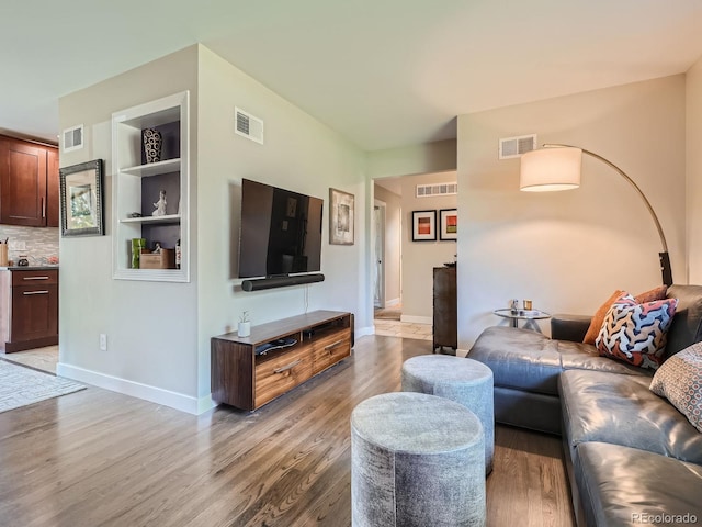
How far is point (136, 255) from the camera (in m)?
2.857
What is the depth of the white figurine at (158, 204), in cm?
281.8
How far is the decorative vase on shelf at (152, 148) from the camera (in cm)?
280.1
